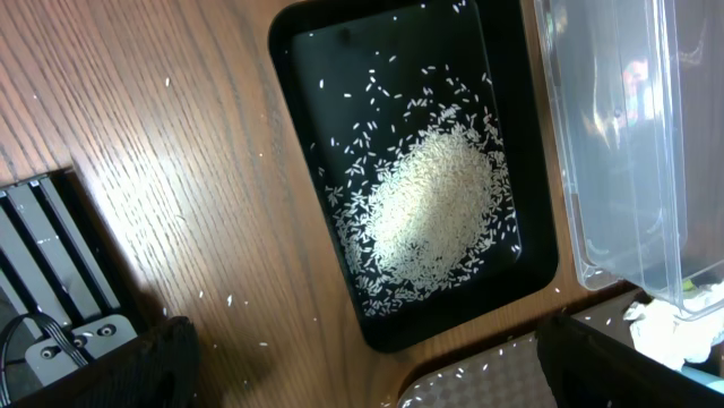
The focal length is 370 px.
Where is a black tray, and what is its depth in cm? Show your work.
Pixel: (330, 34)
Endpoints: (315, 187), (536, 114)
Size in the image = √((536 - 315)² + (187 - 114)²) = 233 px
True size ≈ 18.9 cm
Depth = focal length · true size / size in the image = 370 · 18.9 / 233 = 30.0 cm
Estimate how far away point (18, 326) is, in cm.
25.6
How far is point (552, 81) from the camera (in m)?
0.327
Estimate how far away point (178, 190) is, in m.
0.279
